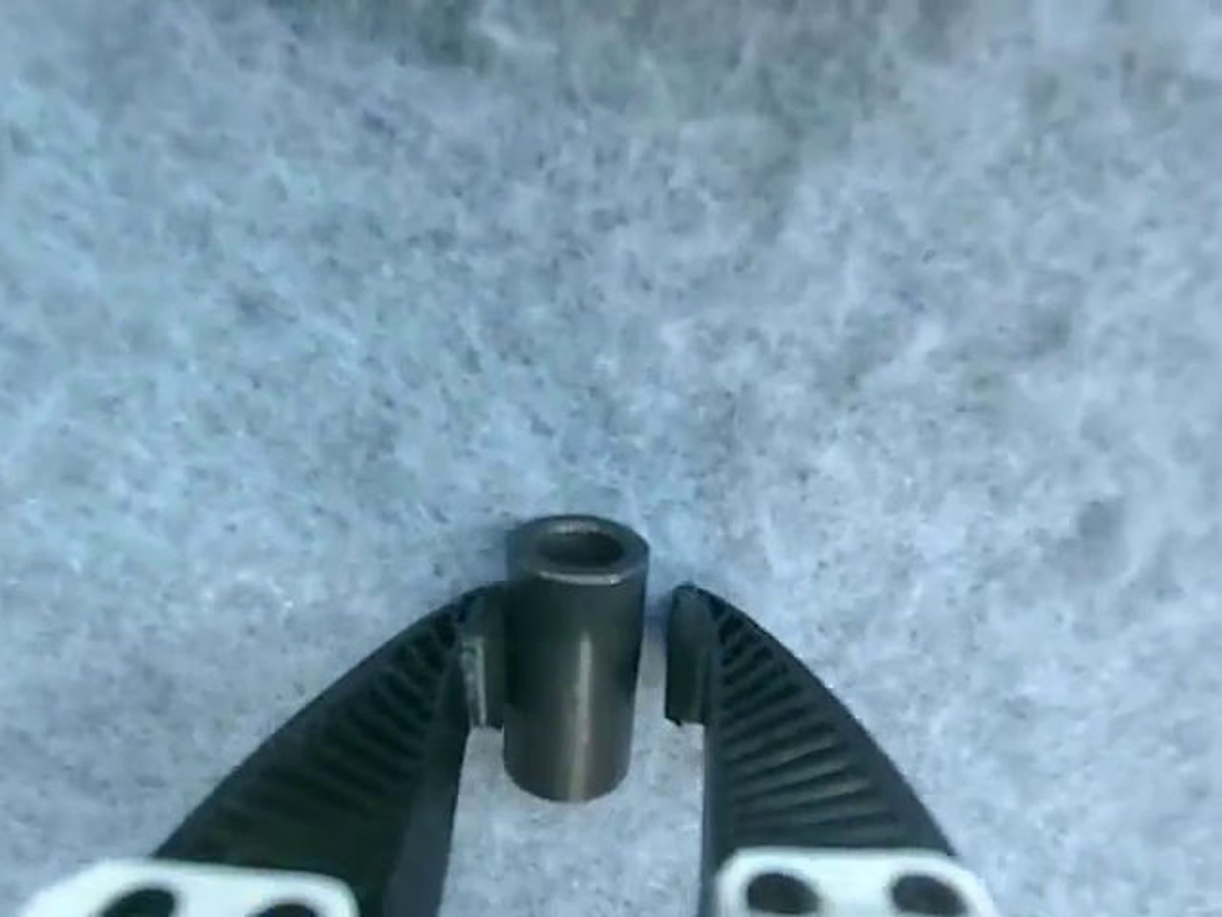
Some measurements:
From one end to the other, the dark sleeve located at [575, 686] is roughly 4 cm.
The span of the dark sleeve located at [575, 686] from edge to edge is 2 cm.
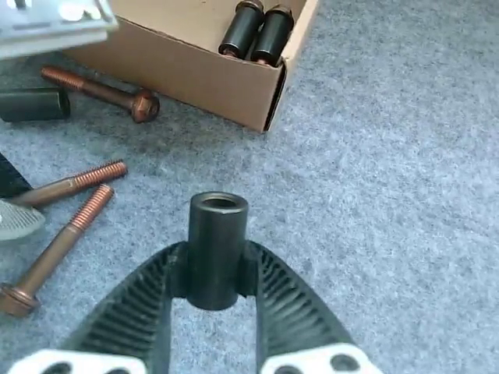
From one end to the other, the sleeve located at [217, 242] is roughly 4 cm.
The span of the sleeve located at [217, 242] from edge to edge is 2 cm.
